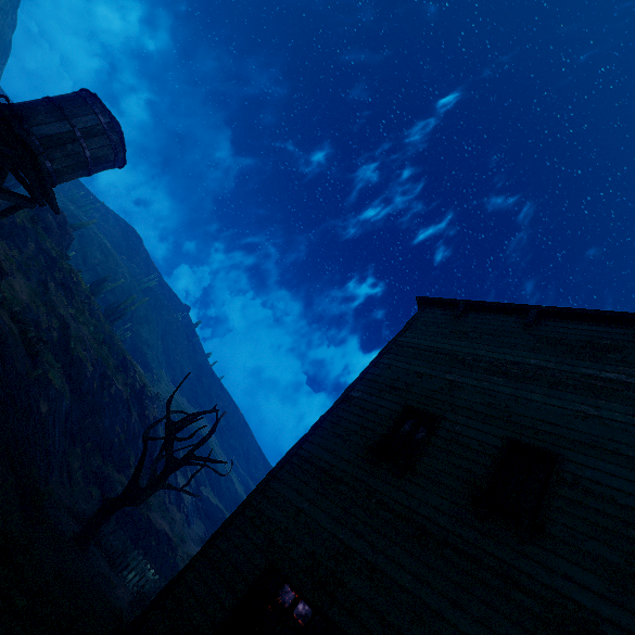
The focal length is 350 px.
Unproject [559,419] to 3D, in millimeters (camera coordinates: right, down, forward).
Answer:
(4230, 1778, 6005)

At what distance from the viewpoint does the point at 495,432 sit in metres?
6.20

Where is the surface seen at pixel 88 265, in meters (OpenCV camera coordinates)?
(-34.38, -7.85, 52.69)

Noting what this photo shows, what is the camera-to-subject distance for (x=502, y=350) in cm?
794

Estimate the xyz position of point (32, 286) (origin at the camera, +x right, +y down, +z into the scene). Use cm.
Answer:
(-1656, -184, 2040)

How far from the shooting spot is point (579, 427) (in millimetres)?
5772

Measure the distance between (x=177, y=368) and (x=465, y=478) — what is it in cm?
7948

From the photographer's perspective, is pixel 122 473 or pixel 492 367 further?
pixel 122 473

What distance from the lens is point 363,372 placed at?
885 centimetres

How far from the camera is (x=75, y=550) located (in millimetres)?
11369

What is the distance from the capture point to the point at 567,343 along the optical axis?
7449 mm

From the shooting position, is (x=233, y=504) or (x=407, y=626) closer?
(x=407, y=626)

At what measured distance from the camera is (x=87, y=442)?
2038 cm

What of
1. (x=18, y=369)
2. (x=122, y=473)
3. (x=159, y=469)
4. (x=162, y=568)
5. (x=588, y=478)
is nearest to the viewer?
(x=588, y=478)

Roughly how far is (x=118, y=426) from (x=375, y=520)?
23958 millimetres

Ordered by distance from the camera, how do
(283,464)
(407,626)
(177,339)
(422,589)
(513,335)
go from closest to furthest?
(407,626) < (422,589) < (283,464) < (513,335) < (177,339)

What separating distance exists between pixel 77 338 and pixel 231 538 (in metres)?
21.6

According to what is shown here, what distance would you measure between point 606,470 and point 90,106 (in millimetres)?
16451

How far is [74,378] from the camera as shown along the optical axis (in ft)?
66.8

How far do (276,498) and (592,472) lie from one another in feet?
17.0

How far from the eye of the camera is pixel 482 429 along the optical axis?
6.35 m

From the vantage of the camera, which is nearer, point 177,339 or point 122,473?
point 122,473

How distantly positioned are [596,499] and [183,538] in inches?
1166
